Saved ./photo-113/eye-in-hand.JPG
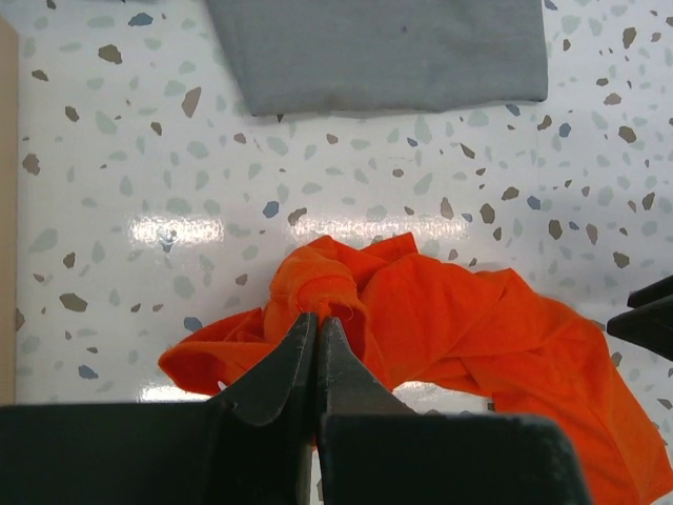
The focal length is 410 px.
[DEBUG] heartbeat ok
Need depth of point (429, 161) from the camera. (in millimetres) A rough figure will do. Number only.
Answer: 373
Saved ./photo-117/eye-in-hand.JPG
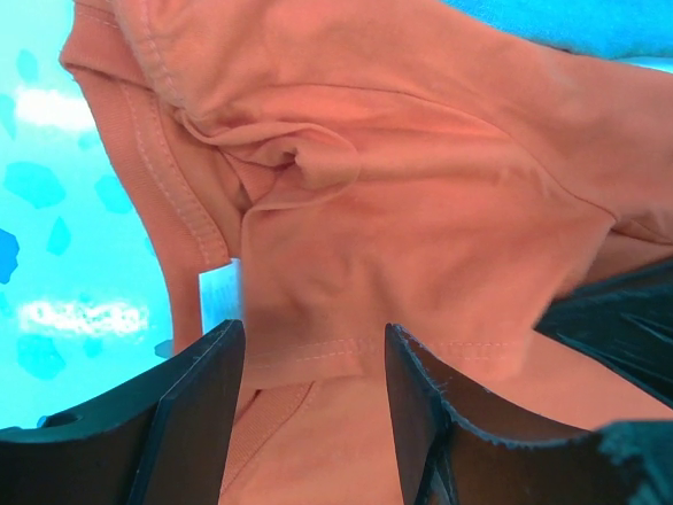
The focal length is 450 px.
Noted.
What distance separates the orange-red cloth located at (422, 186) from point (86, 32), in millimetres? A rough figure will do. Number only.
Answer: 136
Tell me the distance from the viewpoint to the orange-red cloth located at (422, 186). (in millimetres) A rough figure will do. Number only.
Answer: 190
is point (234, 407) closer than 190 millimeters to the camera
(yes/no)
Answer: Yes.
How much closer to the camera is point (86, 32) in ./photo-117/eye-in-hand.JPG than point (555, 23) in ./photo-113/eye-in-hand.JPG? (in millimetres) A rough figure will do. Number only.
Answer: 250
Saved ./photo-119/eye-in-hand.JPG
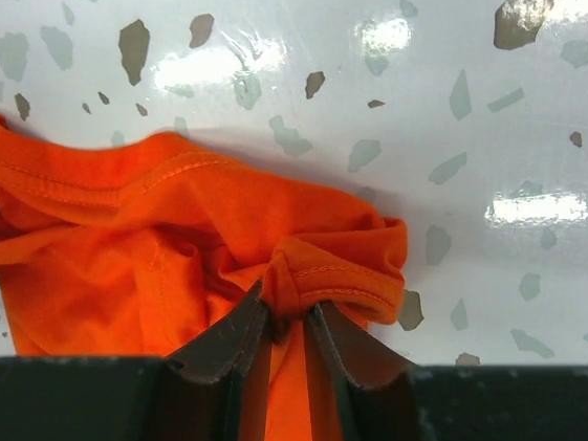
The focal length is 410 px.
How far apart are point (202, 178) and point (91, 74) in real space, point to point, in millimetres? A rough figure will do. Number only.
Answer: 75
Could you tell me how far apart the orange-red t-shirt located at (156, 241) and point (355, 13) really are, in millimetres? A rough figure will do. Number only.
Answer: 118
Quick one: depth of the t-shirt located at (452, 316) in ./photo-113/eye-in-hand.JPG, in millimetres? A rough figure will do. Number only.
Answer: 324
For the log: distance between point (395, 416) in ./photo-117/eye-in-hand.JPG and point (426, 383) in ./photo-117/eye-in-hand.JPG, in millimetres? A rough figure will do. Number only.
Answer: 36
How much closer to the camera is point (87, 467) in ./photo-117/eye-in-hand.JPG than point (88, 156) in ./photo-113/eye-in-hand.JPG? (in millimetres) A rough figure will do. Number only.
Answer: 273
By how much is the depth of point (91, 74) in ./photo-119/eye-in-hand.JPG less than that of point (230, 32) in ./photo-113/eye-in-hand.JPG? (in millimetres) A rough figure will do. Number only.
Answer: 149
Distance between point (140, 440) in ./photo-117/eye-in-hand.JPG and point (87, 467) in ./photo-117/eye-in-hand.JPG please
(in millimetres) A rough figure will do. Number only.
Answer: 15
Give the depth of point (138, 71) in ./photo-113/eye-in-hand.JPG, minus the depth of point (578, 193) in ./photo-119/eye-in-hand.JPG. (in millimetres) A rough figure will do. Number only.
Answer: 199
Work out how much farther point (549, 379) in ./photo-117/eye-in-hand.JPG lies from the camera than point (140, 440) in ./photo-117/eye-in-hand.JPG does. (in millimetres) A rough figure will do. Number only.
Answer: 164
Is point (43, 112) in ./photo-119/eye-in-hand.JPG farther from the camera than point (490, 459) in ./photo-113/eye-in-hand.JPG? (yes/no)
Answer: Yes.
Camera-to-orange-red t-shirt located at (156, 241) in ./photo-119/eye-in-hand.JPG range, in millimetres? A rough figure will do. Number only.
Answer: 177
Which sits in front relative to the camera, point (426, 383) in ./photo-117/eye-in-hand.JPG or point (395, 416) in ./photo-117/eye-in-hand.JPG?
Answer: point (426, 383) in ./photo-117/eye-in-hand.JPG
